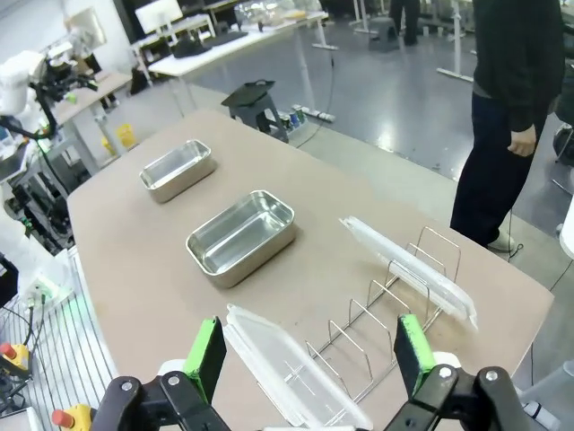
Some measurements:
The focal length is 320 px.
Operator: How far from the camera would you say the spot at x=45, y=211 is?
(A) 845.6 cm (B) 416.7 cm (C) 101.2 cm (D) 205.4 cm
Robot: D
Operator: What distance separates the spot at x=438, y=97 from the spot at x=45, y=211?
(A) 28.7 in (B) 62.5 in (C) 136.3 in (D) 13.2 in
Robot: C
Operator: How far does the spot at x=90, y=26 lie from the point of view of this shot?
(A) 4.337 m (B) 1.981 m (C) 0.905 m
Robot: A
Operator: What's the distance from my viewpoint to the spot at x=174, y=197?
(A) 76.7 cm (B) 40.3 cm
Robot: A
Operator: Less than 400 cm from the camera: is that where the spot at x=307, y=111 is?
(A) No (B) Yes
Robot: B
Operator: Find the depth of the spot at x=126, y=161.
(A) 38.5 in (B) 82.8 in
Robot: A
